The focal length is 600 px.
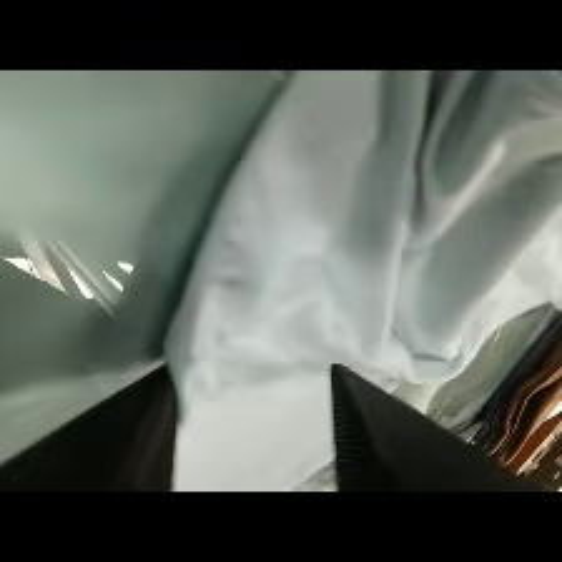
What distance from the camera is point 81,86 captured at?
102mm

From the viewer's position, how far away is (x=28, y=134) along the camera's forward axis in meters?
0.101

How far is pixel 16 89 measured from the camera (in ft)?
0.311

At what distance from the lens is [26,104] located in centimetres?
9.8

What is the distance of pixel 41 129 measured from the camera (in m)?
0.102

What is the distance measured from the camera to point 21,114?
98 mm
